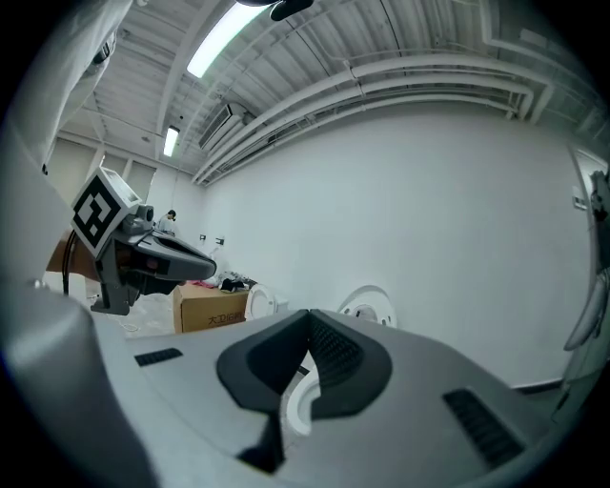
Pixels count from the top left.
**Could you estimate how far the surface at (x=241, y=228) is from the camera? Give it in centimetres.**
191 centimeters

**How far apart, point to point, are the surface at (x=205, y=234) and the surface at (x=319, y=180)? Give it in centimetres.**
284 centimeters

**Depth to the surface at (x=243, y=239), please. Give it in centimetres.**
182 centimeters

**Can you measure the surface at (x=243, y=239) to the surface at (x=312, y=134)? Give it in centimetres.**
157 centimeters

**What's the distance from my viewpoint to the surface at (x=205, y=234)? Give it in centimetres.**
278 centimeters

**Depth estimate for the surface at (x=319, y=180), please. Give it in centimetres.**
129 centimeters

